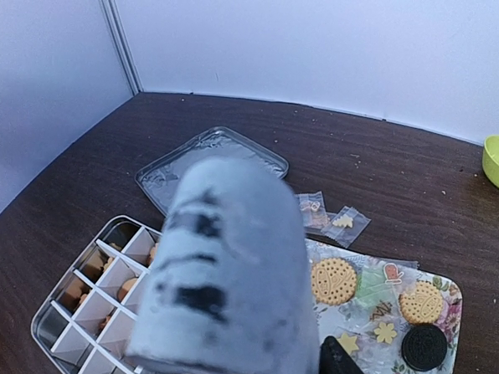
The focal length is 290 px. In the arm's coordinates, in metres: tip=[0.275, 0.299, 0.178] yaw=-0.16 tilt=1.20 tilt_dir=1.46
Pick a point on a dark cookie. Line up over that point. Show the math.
Dark cookie: pixel (424, 346)
Spot straight below the gripper: (266, 350)
Offset right in the picture ≈ 0.125 m
Offset up in the picture ≈ 0.024 m
Picture right, in the arm's axes = (cos(yaw), sin(yaw)) = (cos(-0.16), sin(-0.16)) = (0.987, -0.159)
Picture up, in the arm's axes = (-sin(yaw), cos(yaw)) = (0.159, 0.987)
Move = offset right × picture right + offset up × picture up = 0.125 × (0.987, -0.159) + 0.024 × (0.159, 0.987) = (0.127, 0.004) m
New position = tip + move = (0.275, 0.299) + (0.127, 0.004) = (0.402, 0.303) m
Length of the move = √(0.127² + 0.004²) = 0.127 m
Lined up to begin with (within 0.02 m)? 0.127 ≥ 0.02, so no
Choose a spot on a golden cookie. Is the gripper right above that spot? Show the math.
Golden cookie: pixel (333, 275)
Spot straight below the gripper: (266, 350)
Offset right in the picture ≈ 0.048 m
Offset up in the picture ≈ 0.110 m
Picture right, in the arm's axes = (cos(yaw), sin(yaw)) = (cos(-0.16), sin(-0.16)) = (0.987, -0.159)
Picture up, in the arm's axes = (-sin(yaw), cos(yaw)) = (0.159, 0.987)
Move = offset right × picture right + offset up × picture up = 0.048 × (0.987, -0.159) + 0.110 × (0.159, 0.987) = (0.065, 0.101) m
New position = tip + move = (0.275, 0.299) + (0.065, 0.101) = (0.340, 0.400) m
Length of the move = √(0.065² + 0.101²) = 0.120 m
Lined up (within 0.02 m)? 0.120 ≥ 0.02, so no
